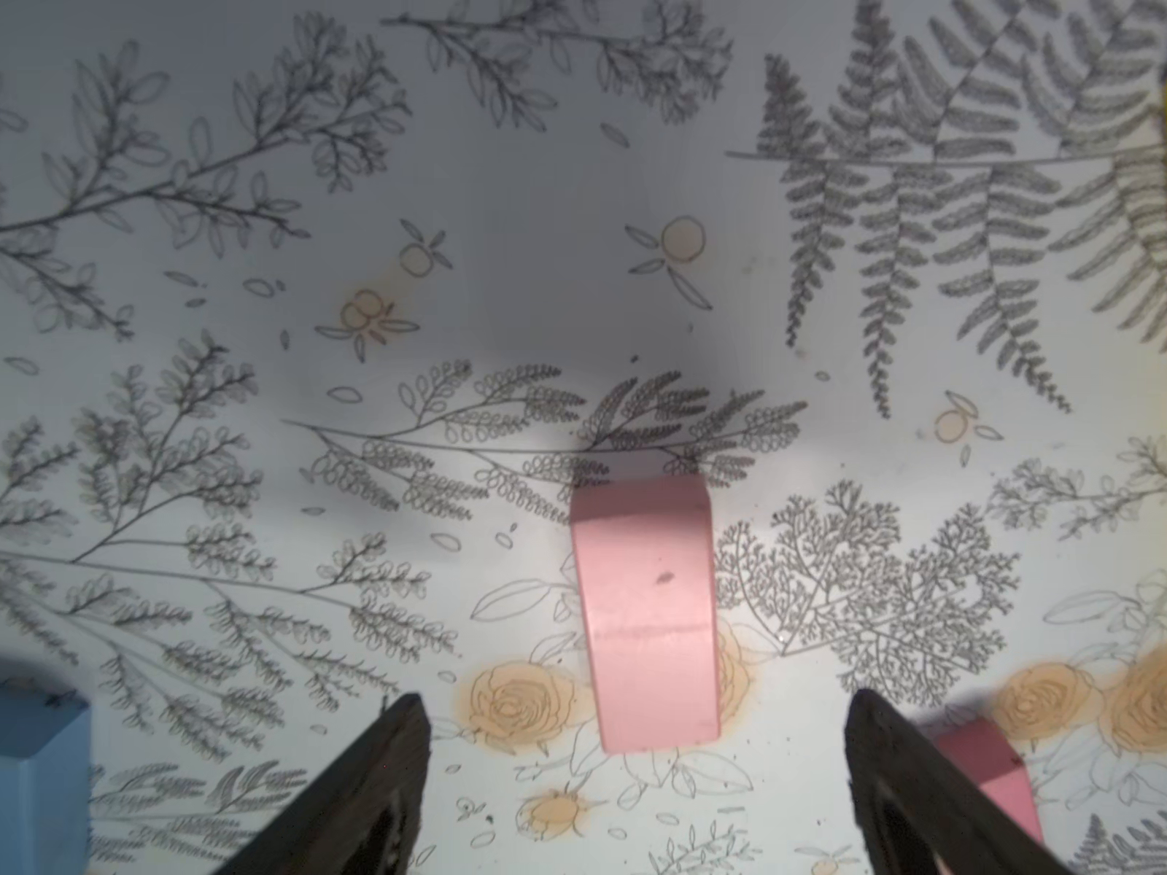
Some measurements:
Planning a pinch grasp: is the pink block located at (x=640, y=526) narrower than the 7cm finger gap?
yes
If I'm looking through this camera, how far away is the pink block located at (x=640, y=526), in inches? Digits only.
3.9
